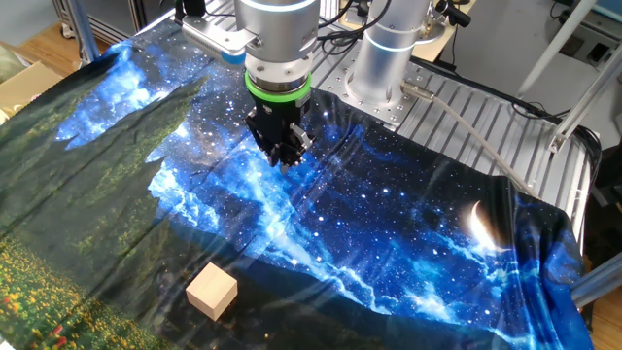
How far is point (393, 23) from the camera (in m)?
0.966
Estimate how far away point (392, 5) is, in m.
0.941
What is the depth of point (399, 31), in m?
0.978
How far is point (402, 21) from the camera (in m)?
0.959
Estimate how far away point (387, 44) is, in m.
1.009
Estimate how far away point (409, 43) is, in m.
1.014
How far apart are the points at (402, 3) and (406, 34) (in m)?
0.078
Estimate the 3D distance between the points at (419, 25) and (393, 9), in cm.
8.3
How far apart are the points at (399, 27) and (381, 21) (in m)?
0.043
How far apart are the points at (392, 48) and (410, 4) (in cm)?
11.1
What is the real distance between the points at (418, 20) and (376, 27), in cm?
9.2
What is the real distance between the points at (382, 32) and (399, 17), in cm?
5.6
